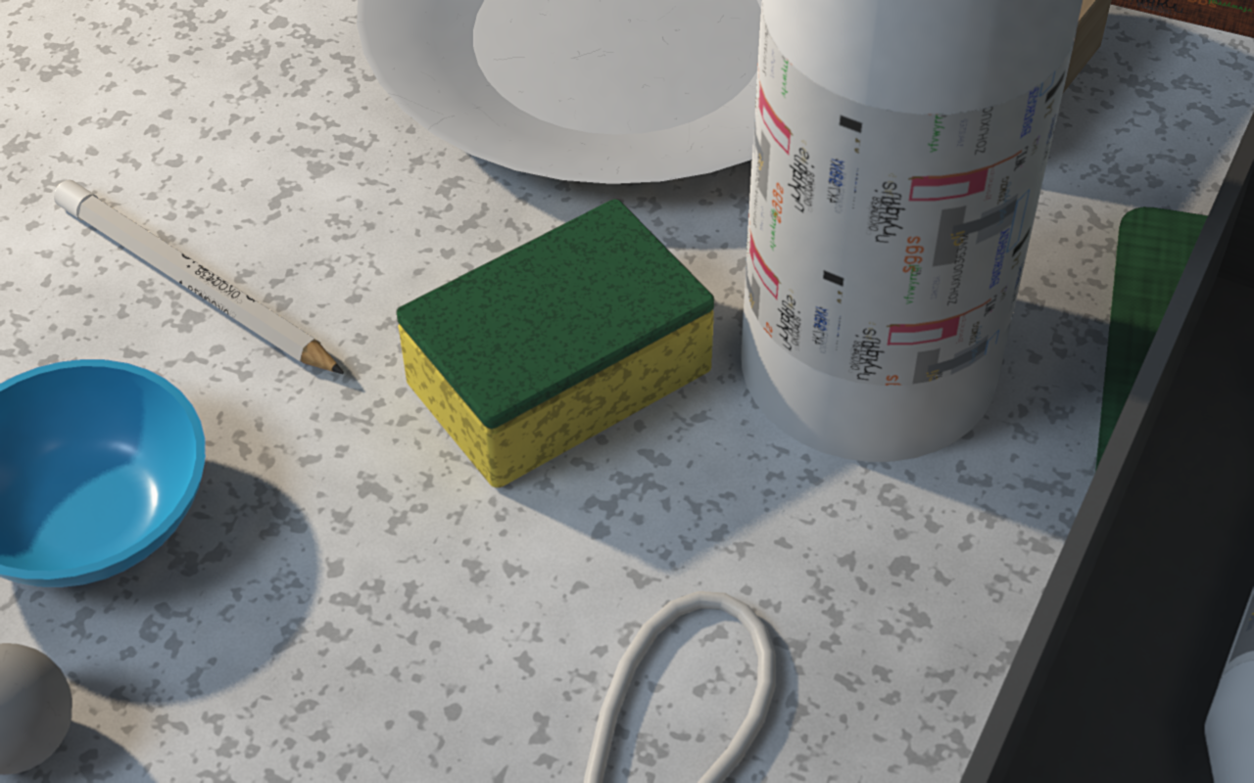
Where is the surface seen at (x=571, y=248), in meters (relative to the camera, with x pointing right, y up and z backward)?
(-0.018, 0.048, -0.653)

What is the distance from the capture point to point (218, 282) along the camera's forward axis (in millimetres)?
683

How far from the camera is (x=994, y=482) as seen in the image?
639 mm

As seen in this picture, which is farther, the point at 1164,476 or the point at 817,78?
the point at 1164,476

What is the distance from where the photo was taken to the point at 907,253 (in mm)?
566

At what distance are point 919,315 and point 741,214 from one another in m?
0.142

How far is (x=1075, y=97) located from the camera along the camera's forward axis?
0.754 meters

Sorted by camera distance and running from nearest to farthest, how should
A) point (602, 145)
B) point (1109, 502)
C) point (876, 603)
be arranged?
point (1109, 502)
point (876, 603)
point (602, 145)

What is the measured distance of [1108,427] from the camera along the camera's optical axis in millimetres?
651

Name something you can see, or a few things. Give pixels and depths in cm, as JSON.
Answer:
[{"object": "bowl", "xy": [92, 470], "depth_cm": 63.9}, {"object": "pencil", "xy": [194, 276], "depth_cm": 68.5}]

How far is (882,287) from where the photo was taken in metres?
0.578

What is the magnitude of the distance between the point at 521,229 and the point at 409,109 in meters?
0.062

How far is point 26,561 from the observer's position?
61.4 centimetres

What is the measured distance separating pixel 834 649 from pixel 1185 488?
0.426ft

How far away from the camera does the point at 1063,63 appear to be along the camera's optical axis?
53.8cm

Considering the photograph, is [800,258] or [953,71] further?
[800,258]

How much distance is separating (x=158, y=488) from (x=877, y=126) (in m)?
0.263

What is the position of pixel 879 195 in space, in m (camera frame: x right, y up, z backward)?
(0.071, 0.055, -0.550)
